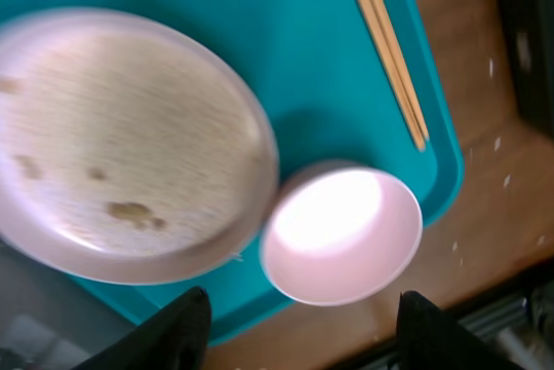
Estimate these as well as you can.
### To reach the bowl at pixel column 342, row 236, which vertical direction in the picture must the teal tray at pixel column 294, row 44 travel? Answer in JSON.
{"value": "down"}

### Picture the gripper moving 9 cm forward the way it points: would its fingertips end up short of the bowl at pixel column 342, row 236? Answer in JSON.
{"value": true}

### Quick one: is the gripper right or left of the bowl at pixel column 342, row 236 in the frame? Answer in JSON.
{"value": "left"}

